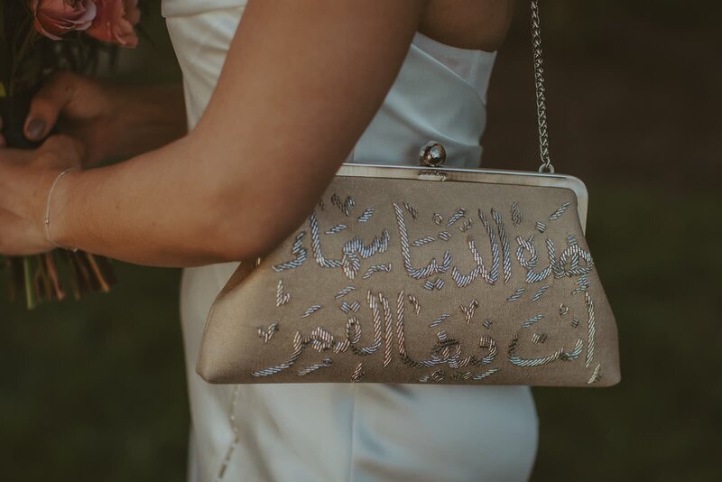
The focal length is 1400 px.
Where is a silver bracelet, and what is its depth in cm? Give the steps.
Location: (49, 210)
Endpoints: (53, 245), (58, 174)
Span in pixels = sqrt((58 - 53)^2 + (245 - 174)^2) = 71 px
Real span ≈ 5.2 cm
Distance = focal length * real span / span in pixels = 1400 * 5.2 / 71 = 102.5 cm
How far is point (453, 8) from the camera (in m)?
0.981
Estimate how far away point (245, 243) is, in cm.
91.8
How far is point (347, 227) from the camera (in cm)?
97.5
